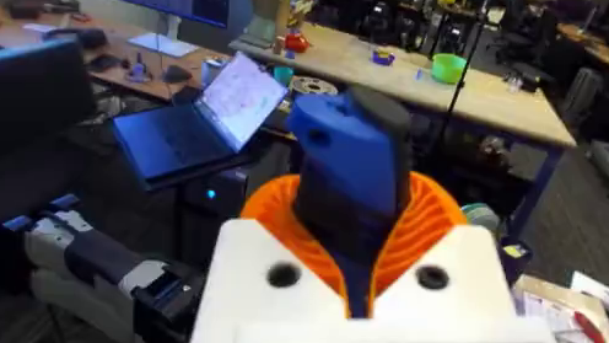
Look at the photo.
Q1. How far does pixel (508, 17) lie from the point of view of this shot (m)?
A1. approximately 6.16 m

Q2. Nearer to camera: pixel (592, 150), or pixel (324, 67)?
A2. pixel (324, 67)

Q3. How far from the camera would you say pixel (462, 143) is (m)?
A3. approximately 2.53 m

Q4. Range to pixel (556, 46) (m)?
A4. approximately 4.70 m

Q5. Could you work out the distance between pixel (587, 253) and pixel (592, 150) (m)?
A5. approximately 1.49 m

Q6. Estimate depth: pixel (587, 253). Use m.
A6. approximately 2.52 m

